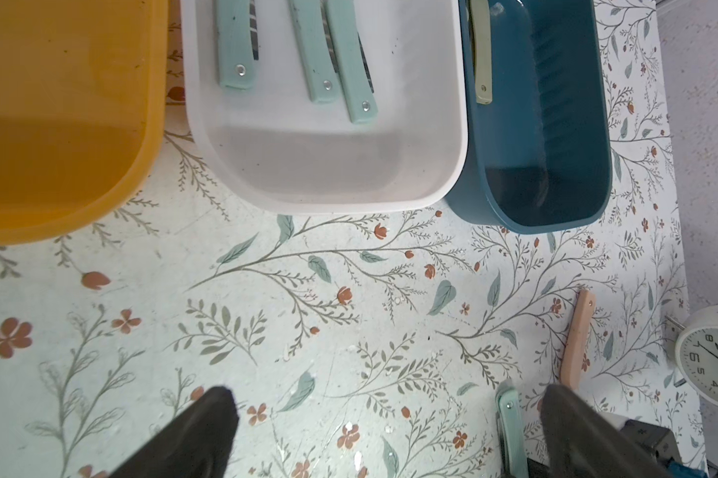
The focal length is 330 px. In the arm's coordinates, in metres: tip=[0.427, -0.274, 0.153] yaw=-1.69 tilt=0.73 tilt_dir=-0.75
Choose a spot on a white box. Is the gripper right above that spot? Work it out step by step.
White box: at (315, 169)
Where the gripper would land: (296, 319)
Gap right in the picture ≈ 0.010 m
Gap up in the picture ≈ 0.096 m
Picture right, in the arm's axes = (cos(yaw), sin(yaw)) = (cos(-1.69), sin(-1.69)) = (-0.119, -0.993)
Picture up, in the arm's axes = (-sin(yaw), cos(yaw)) = (0.993, -0.119)
Move = gap right × picture right + gap up × picture up = 0.010 × (-0.119, -0.993) + 0.096 × (0.993, -0.119) = (0.094, -0.021) m
Goal = tip + move = (0.427, -0.274) + (0.094, -0.021) = (0.521, -0.295) m
Distance to move = √(0.094² + (-0.021)²) = 0.096 m
Lined up (within 0.02 m)? 0.096 ≥ 0.02, so no
